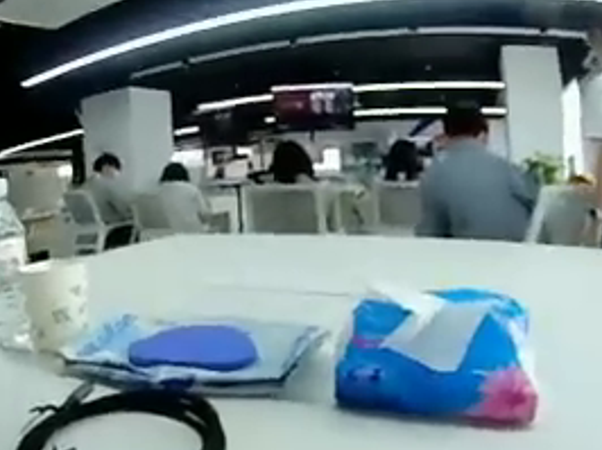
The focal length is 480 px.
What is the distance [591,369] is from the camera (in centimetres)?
34.8

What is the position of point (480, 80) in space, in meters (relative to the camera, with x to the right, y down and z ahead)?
(2.152, -1.752, 5.221)

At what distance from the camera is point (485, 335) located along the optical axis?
28.1 cm

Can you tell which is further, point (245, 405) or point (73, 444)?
point (245, 405)

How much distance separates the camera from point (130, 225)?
3371mm

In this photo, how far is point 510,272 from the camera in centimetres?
74.2

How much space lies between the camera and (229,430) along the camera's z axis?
27.7 centimetres

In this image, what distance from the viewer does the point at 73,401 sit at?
28.5 centimetres

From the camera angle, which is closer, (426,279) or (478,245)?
(426,279)

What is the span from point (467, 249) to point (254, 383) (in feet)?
2.523

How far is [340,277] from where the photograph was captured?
730 mm

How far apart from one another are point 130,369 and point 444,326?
0.236 metres

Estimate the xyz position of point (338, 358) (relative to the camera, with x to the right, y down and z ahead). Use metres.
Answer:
(0.026, 0.088, 0.312)

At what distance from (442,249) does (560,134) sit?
4612 mm

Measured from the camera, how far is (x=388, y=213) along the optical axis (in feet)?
10.306

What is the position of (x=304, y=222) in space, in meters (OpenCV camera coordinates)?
(0.022, -0.014, 2.860)

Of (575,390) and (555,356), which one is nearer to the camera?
(575,390)

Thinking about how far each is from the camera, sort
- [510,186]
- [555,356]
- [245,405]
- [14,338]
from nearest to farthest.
[245,405], [555,356], [14,338], [510,186]

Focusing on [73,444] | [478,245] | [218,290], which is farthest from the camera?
[478,245]

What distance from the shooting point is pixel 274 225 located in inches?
115.13

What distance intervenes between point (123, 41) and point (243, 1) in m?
1.210

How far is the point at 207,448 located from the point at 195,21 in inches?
172.68

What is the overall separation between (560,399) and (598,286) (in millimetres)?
443
